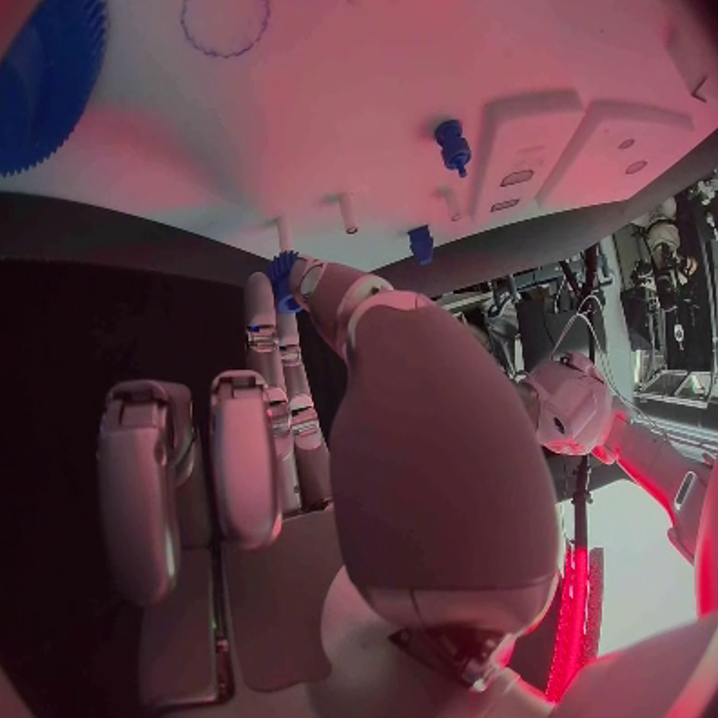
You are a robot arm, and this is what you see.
Ranking the spot at pixel [521, 285] and the spot at pixel [436, 149] by depth, the farther comes out as the spot at pixel [521, 285].
The spot at pixel [305, 97] and the spot at pixel [196, 227] sit about 3.5 in from each other.
The image puts the spot at pixel [425, 160] at a depth of 4.8 in.
The camera is separated from the spot at pixel [305, 97] by 2.7 in.
